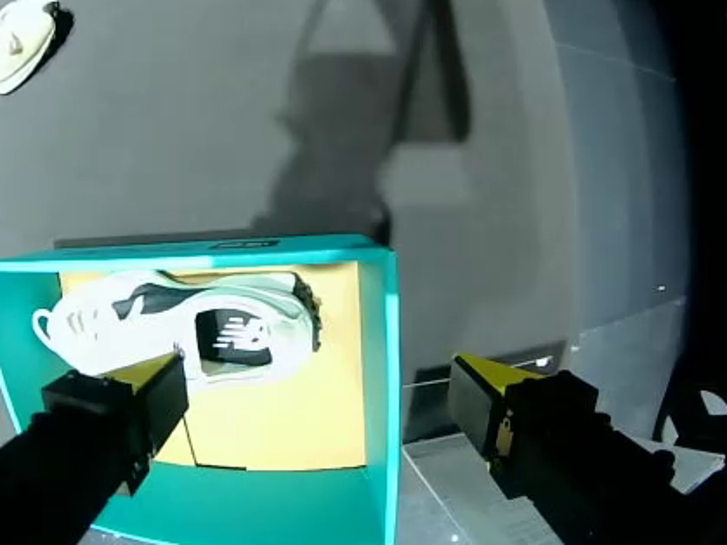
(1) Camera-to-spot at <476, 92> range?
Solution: 36.8 cm
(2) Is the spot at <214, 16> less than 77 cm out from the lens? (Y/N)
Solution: Y
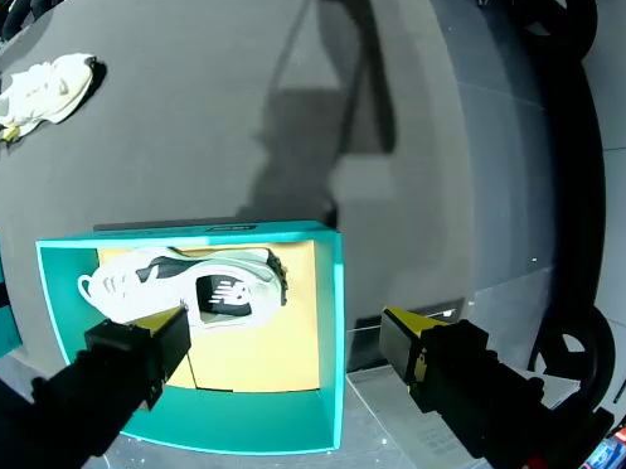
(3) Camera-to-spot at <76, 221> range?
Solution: 32.5 cm
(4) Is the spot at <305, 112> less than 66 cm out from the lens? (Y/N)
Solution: Y
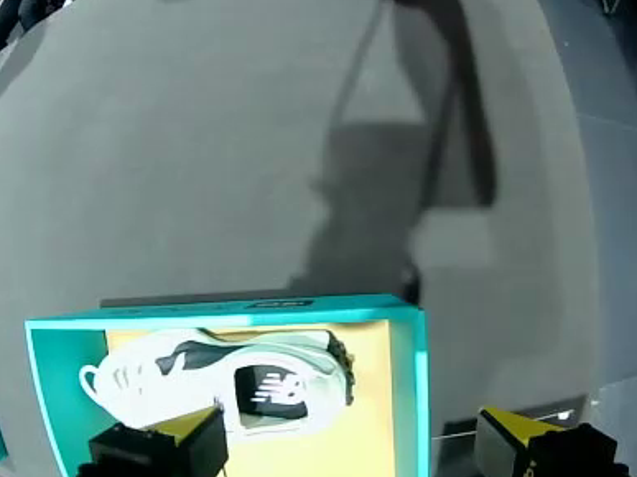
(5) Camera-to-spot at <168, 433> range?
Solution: 7.7 cm
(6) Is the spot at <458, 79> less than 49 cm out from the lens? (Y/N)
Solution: Y
